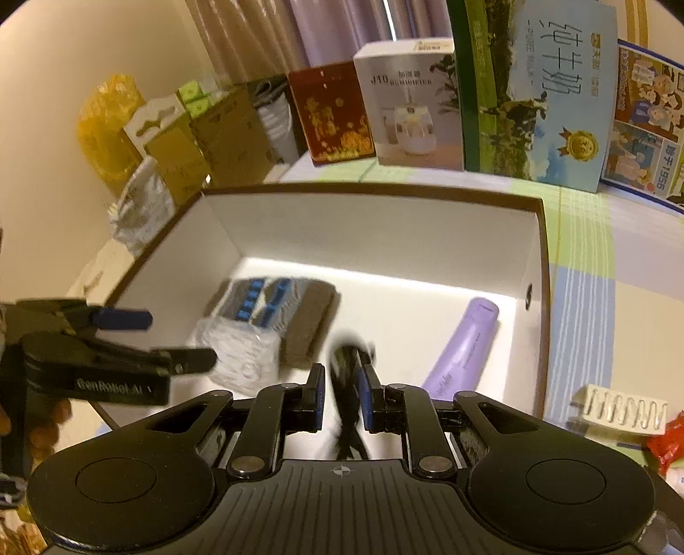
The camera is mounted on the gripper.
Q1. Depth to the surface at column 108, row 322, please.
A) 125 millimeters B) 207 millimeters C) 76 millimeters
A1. B

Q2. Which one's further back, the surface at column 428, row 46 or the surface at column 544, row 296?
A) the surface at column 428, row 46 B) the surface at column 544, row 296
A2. A

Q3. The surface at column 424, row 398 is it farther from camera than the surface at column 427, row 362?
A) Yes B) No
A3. B

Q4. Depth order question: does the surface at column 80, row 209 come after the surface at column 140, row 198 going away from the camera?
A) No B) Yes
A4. B

